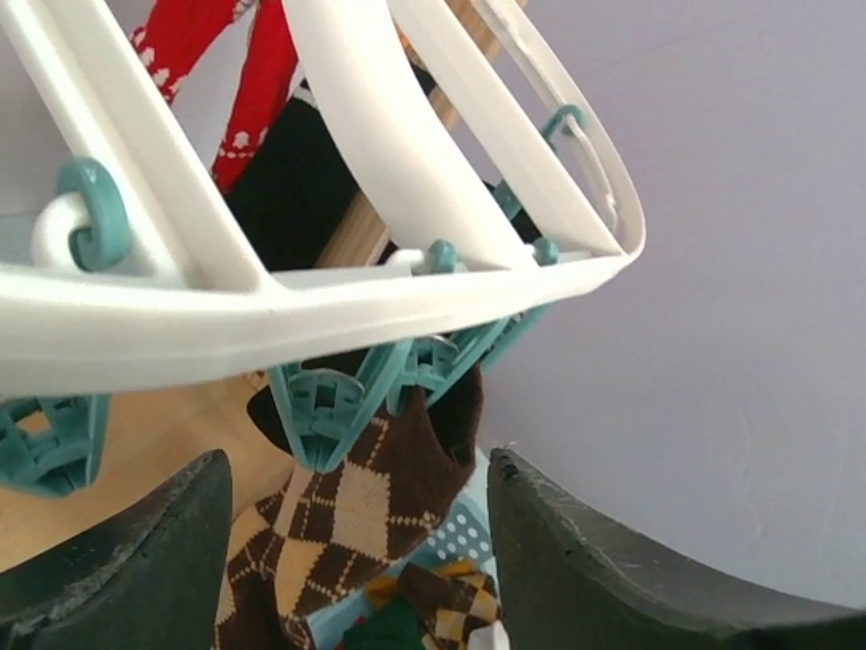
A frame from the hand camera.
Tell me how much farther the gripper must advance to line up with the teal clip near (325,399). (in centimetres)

1.9 cm

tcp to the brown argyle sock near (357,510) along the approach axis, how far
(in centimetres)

3.6 cm

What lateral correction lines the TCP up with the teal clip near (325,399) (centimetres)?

0.8 cm left

